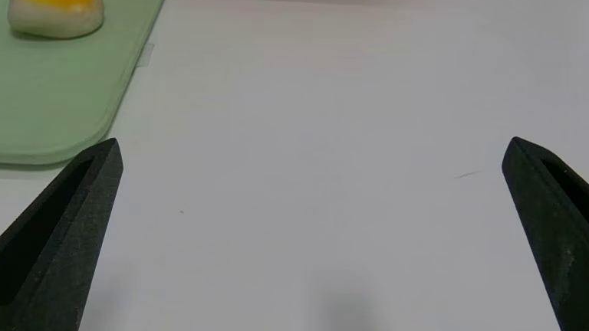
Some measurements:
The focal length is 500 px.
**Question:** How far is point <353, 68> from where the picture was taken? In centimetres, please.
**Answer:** ~34.9 centimetres

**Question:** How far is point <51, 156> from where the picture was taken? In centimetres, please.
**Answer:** ~25.1 centimetres

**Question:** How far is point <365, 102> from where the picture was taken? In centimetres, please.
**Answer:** ~32.0 centimetres

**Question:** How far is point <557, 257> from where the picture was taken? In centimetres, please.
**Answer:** ~9.6 centimetres

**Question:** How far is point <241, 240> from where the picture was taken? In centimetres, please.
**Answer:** ~22.8 centimetres

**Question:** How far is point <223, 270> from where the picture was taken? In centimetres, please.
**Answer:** ~21.5 centimetres

